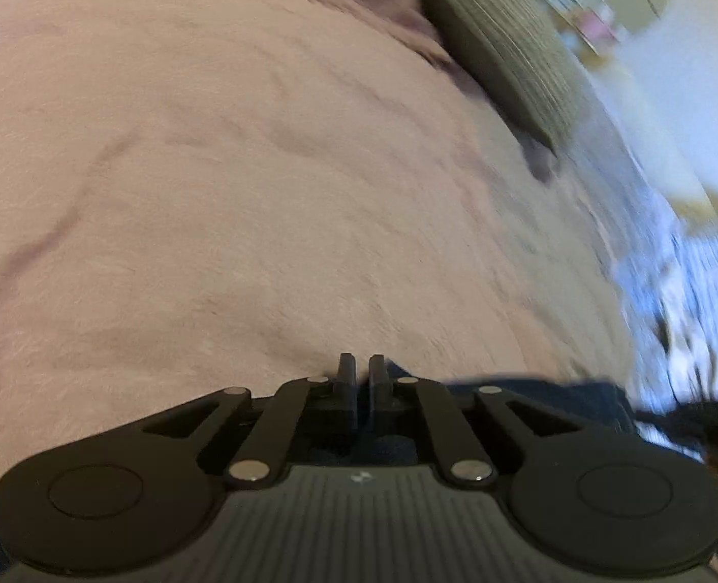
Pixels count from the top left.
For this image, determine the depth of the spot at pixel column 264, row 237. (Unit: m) The range from the camera to the spot at pixel column 264, row 237 is 0.186 m.
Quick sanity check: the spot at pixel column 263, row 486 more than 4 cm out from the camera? Yes
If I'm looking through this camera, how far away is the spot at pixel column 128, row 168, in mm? Seen from the camera, the spot at pixel column 128, row 168 lies at a depth of 156 mm.
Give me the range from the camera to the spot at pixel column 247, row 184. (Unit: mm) The range from the camera to the spot at pixel column 247, row 184 is 192 mm.
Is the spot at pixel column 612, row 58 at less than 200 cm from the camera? Yes
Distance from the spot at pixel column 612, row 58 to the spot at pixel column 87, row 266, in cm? Measured point to point, the spot at pixel column 87, row 266 and the spot at pixel column 612, row 58 are 135.4 cm apart.
